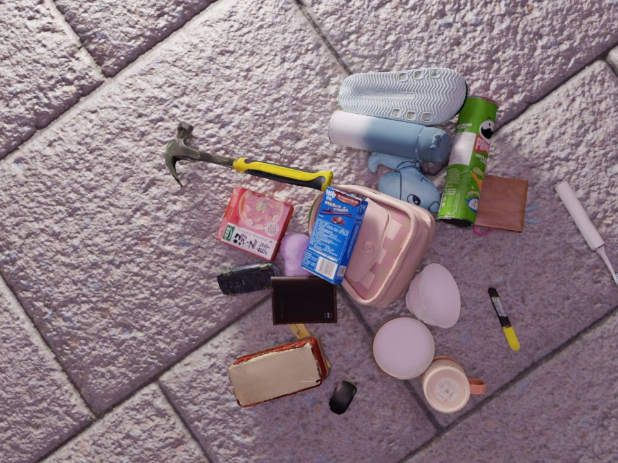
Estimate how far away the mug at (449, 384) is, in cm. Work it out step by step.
Edges: (434, 358), (482, 394)
True span across the line of sight ≈ 10.8 cm
Apparent span = √((482 − 434)² + (394 − 358)²) = 60 px
Focal length ≈ 590 px
Depth = focal length × true span ÷ apparent span = 590 × 10.8 ÷ 60 = 106.2 cm
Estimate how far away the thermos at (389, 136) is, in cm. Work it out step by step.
Edges: (329, 126), (450, 148)
True span across the line of sight ≈ 22.4 cm
Apparent span = √((450 − 329)² + (148 − 126)²) = 123 px
Depth = focal length × true span ÷ apparent span = 590 × 22.4 ÷ 123 = 107.4 cm
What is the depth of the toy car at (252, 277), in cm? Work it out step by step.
Edges: (218, 284), (279, 272)
True span across the line of sight ≈ 11.9 cm
Apparent span = √((279 − 218)² + (284 − 272)²) = 62 px
Depth = focal length × true span ÷ apparent span = 590 × 11.9 ÷ 62 = 113.2 cm
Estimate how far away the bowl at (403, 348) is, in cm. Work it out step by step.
Edges: (403, 316), (403, 380)
True span across the line of sight ≈ 11.7 cm
Apparent span = 380 − 316 = 64 px
Depth = focal length × true span ÷ apparent span = 590 × 11.7 ÷ 64 = 107.9 cm
